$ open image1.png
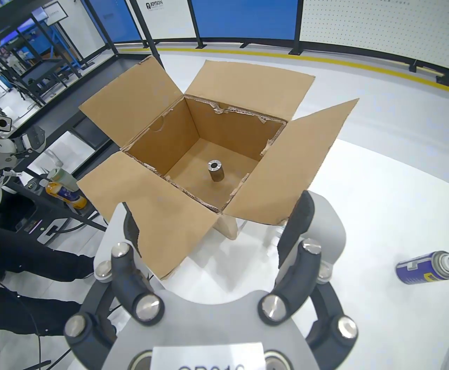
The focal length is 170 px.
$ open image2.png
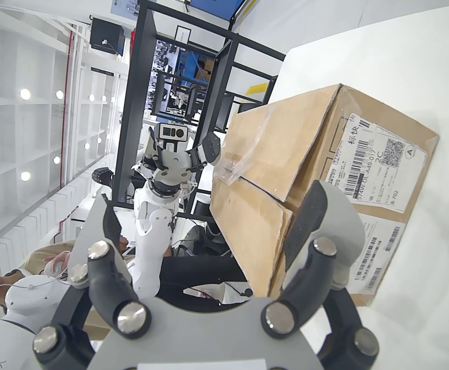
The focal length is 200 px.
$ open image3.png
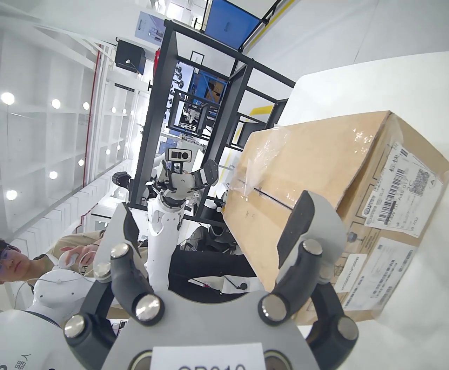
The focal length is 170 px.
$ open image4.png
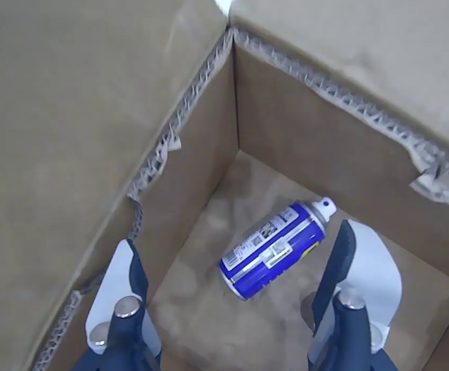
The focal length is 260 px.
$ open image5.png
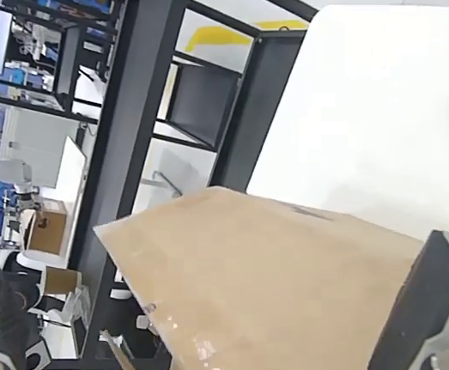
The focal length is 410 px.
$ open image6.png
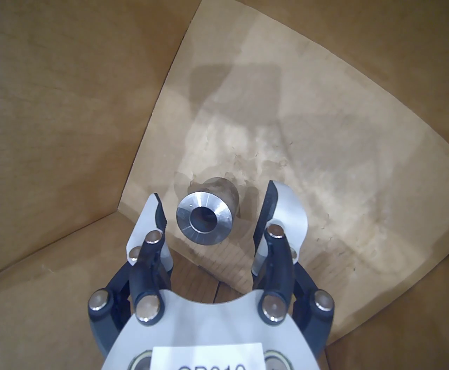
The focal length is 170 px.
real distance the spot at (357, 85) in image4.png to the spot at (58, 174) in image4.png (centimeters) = 12.9
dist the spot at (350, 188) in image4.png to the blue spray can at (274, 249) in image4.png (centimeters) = 8.1
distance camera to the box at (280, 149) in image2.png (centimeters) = 24.7
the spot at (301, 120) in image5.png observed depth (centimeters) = 56.4
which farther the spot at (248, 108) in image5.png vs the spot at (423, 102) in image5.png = spot at (248, 108) in image5.png
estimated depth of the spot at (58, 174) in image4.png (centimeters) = 9.9
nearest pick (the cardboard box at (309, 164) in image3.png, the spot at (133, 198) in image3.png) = cardboard box at (309, 164) in image3.png
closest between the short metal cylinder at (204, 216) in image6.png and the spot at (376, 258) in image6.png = short metal cylinder at (204, 216) in image6.png
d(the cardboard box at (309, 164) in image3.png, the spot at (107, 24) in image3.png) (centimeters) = 417.3
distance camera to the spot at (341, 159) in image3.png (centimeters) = 17.5
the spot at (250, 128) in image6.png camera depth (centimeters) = 14.1
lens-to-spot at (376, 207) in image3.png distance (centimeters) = 16.8
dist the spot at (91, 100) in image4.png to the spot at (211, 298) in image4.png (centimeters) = 22.4
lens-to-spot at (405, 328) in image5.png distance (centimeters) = 8.5
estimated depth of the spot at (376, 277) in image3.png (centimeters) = 19.8
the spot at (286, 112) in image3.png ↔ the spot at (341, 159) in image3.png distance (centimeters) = 48.6
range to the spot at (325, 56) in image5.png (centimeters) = 54.2
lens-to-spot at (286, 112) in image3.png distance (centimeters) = 59.4
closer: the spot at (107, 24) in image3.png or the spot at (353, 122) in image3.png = spot at (353, 122) in image3.png
